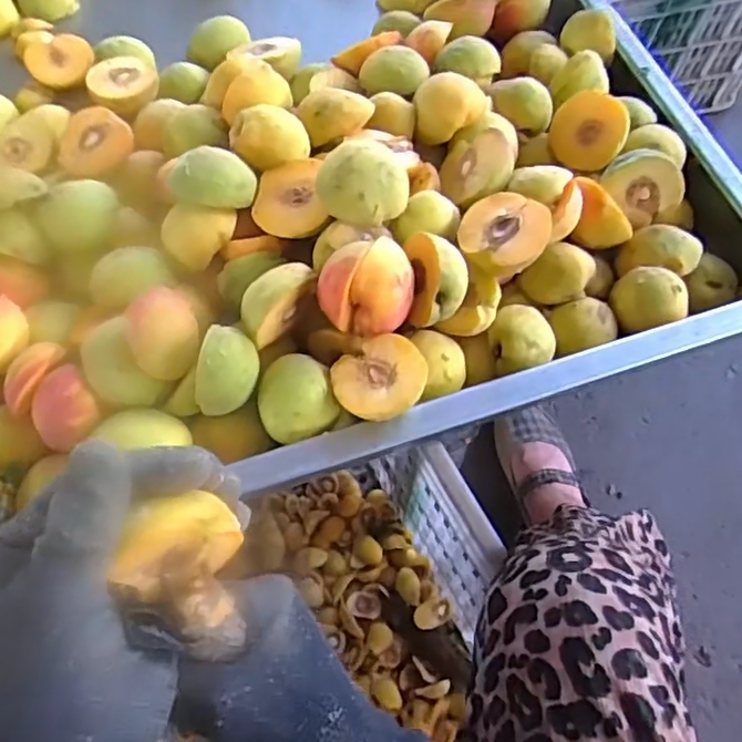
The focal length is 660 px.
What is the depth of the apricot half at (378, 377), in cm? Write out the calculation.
Endpoints: (329, 376), (428, 376)
Physical span ≈ 6.3 cm
Span in the image = 428 - 329 = 99 px
Depth = focal length · physical span / span in the image = 660 · 6.3 / 99 = 42.0 cm
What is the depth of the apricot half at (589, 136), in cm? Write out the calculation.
Endpoints: (589, 90), (589, 173)
Physical span ≈ 6.9 cm
Span in the image = 173 - 90 = 83 px
Depth = focal length · physical span / span in the image = 660 · 6.9 / 83 = 54.9 cm
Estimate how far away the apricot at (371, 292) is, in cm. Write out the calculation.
Endpoints: (365, 240), (366, 337)
Physical span ≈ 6.3 cm
Span in the image = √((366 - 365)² + (337 - 240)²) = 97 px
Depth = focal length · physical span / span in the image = 660 · 6.3 / 97 = 42.9 cm
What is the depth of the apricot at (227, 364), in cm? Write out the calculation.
Endpoints: (224, 325), (224, 415)
Physical span ≈ 5.8 cm
Span in the image = 415 - 325 = 90 px
Depth = focal length · physical span / span in the image = 660 · 5.8 / 90 = 42.5 cm
